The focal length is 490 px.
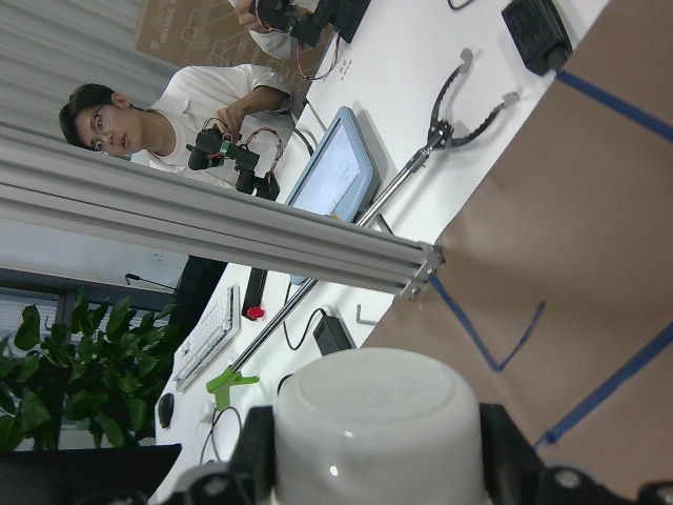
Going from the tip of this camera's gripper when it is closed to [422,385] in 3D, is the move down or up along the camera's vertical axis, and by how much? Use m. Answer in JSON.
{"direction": "up", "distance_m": 0.021}

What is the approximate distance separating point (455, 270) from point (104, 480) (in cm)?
82.6

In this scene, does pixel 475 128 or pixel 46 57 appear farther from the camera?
pixel 46 57

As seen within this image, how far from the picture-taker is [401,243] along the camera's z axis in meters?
0.530

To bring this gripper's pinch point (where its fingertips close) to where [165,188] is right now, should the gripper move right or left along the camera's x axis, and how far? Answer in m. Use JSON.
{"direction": "left", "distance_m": 0.151}

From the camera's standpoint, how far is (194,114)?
1.426 meters

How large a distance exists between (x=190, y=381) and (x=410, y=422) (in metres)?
1.401

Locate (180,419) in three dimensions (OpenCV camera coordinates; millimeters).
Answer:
(-462, 486, 1426)

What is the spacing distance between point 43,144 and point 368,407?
34.0 cm

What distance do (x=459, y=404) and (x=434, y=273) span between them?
43.0 centimetres

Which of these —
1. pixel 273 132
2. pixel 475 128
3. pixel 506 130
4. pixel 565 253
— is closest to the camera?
pixel 565 253

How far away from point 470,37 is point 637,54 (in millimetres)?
331

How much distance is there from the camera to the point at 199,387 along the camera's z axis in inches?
52.97

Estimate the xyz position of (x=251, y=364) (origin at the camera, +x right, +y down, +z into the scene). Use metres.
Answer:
(-0.194, 0.250, 1.094)

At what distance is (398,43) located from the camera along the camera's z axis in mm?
856

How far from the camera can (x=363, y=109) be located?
910 millimetres

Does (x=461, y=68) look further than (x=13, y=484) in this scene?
No

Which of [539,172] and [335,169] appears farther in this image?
[335,169]

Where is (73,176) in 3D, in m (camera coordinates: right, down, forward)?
(-0.197, -0.057, 0.361)

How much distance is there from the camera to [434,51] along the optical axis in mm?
763

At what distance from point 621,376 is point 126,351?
9.316 feet

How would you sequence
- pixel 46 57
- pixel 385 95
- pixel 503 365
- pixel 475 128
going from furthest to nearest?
pixel 46 57 > pixel 385 95 > pixel 475 128 > pixel 503 365

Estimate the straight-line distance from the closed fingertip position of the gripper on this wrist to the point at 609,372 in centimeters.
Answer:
29.9

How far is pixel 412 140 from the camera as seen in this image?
0.769 meters

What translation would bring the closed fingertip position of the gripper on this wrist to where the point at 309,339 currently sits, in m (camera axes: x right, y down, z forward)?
(-0.066, 0.103, 0.747)

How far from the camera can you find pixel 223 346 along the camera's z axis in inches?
49.25

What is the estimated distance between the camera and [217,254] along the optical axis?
443 mm
